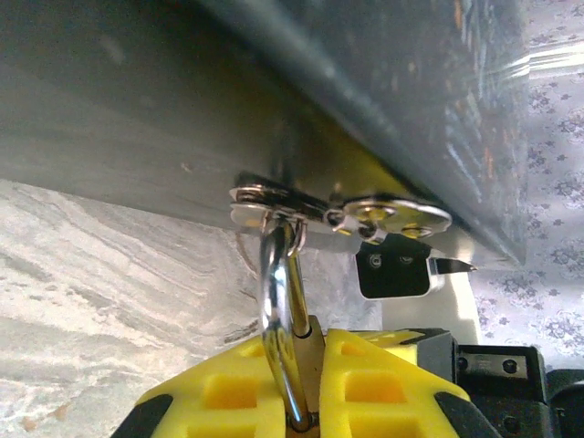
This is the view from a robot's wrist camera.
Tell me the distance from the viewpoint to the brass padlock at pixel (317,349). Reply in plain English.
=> The brass padlock at pixel (317,349) sits 8.0 cm from the camera.
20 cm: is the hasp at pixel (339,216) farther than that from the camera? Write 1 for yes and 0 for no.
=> 0
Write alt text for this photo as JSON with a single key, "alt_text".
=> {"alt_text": "Close-up of yellow gripper fingers around a padlock hanging from a metal fitting on a grey metal surface."}
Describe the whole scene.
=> A gripper with yellow fingers is around a padlock whose shiny shackle hangs from a metal fitting on a grey metal surface. Below is a pale, streaked surface, and a light floral pattern shows on the right.
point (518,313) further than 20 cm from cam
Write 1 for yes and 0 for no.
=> 1
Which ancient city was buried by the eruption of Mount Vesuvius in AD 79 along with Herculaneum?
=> Pompeii was buried by the eruption along with Herculaneum.
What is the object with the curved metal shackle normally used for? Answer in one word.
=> Locking
